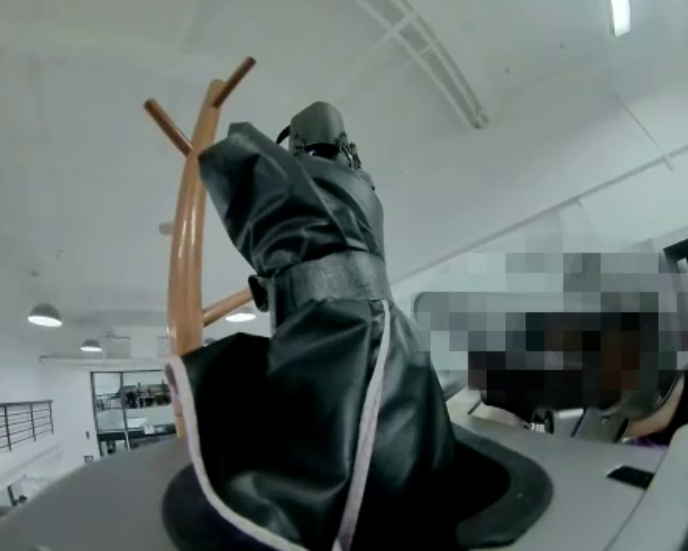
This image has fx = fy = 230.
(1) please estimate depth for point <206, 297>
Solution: Estimated at 5.04 m.
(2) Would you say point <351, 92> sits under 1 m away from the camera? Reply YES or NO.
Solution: NO.
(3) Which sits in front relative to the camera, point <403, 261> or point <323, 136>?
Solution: Closer: point <323, 136>
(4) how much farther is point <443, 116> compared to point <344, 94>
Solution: Close to 0.32 m.
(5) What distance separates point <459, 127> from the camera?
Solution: 2.52 m from the camera.
